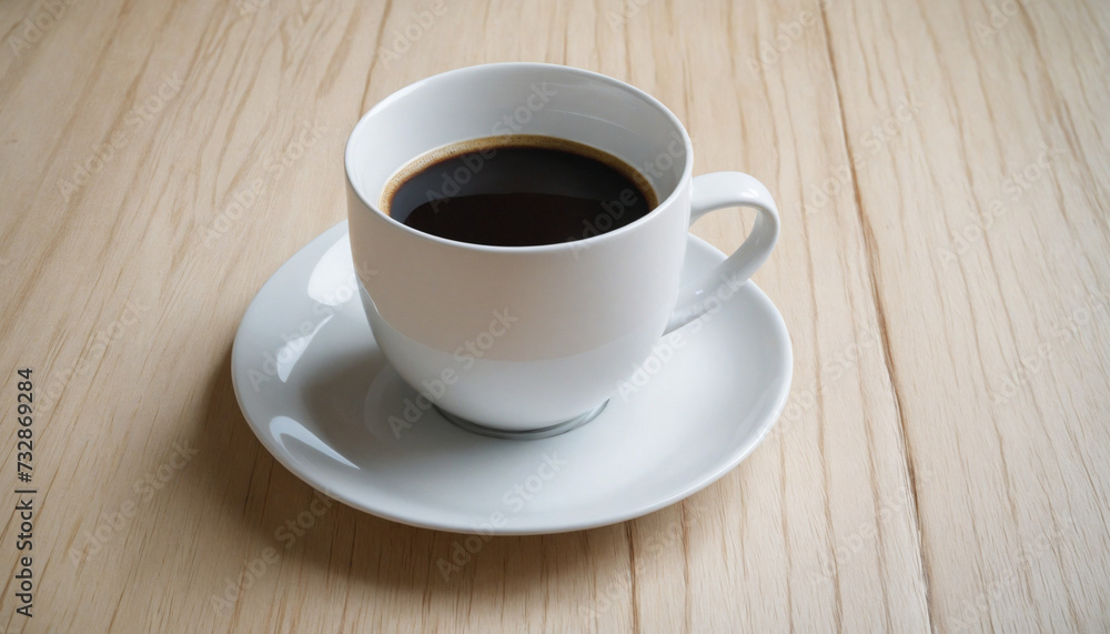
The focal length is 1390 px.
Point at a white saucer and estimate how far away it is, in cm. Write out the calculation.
Pixel: (484, 475)
Edges: (235, 391), (768, 426)
Size in pixels = √((768 − 235)² + (426 − 391)²) = 534 px
Actual size ≈ 14.1 cm
Depth = focal length × actual size ÷ size in pixels = 1390 × 14.1 ÷ 534 = 36.7 cm
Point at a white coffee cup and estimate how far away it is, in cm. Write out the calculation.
Pixel: (535, 293)
Edges: (362, 290), (768, 197)
Size in pixels = √((768 − 362)² + (290 − 197)²) = 417 px
Actual size ≈ 10.5 cm
Depth = focal length × actual size ÷ size in pixels = 1390 × 10.5 ÷ 417 = 35.0 cm
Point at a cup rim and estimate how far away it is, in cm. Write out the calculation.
Pixel: (526, 249)
Edges: (343, 165), (693, 159)
Size in pixels = √((693 − 343)² + (165 − 159)²) = 350 px
Actual size ≈ 8.7 cm
Depth = focal length × actual size ÷ size in pixels = 1390 × 8.7 ÷ 350 = 34.6 cm
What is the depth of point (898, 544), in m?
0.357
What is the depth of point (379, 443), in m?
0.363
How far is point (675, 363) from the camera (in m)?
0.393
